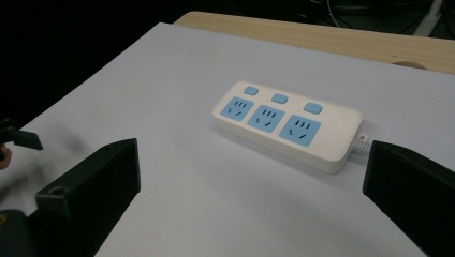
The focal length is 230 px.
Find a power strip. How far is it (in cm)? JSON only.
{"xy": [305, 126], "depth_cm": 24.8}
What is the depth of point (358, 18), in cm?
157.1
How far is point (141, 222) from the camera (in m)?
0.269
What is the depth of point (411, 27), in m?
1.382
